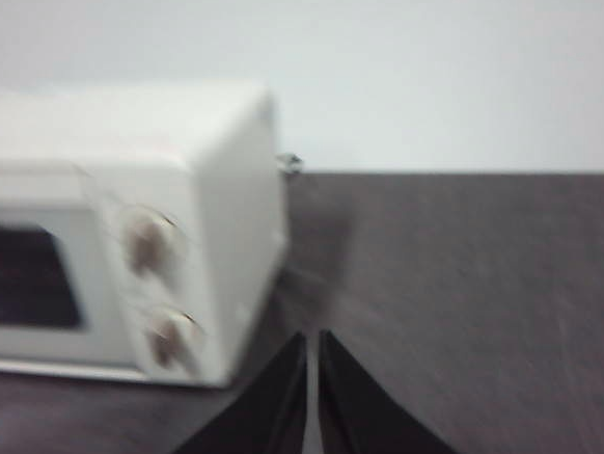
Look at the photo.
**Judging from the image, how far is pixel column 219, row 362 from pixel column 333, row 373? Report lengths in meters.**
0.248 meters

**Using depth, how far is pixel column 109, row 279 from pixel column 396, row 220? Report lengths in meters.**
0.381 meters

**Is pixel column 167, row 349 or is pixel column 396, row 220 the farther one from the camera?**
Pixel column 396, row 220

**What's the depth to pixel column 503, row 105? Report lengths in meters.**
0.663 meters

